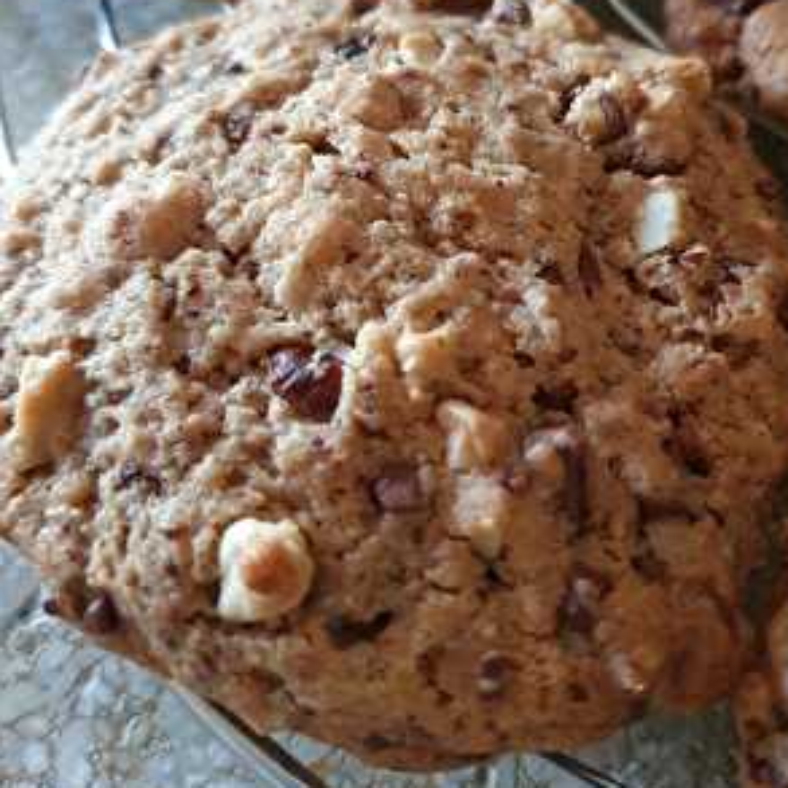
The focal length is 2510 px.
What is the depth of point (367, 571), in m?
0.21
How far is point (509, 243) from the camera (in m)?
0.22
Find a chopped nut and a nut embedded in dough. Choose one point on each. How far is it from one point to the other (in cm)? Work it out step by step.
Chopped nut: at (47, 410), depth ≈ 22.0 cm
Nut embedded in dough: at (262, 571), depth ≈ 20.7 cm
Offset across the image ≈ 2.3 cm
Depth offset = 22.0 - 20.7 = 1.3 cm
Straight-line distance = √(offset across the image² + depth offset²) = √(2.3² + 1.3²) = 2.6 cm
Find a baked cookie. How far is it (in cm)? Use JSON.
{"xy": [391, 364], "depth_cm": 21.5}
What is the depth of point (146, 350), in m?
0.22
